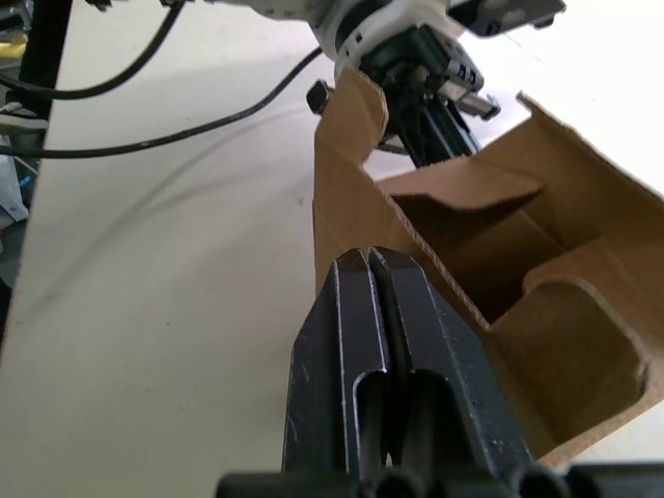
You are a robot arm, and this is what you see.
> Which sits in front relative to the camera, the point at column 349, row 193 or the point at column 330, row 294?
The point at column 330, row 294 is closer to the camera.
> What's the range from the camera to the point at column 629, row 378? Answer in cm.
Approximately 6.6 cm.
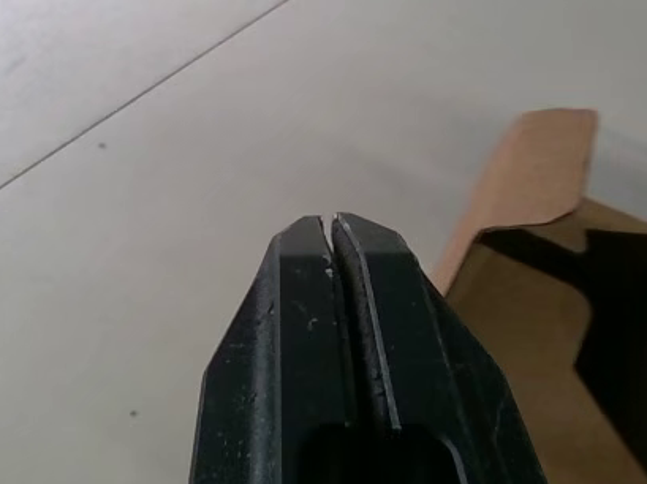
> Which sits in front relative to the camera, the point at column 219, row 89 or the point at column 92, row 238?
The point at column 92, row 238 is closer to the camera.
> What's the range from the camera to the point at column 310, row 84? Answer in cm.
Approximately 31.2 cm.
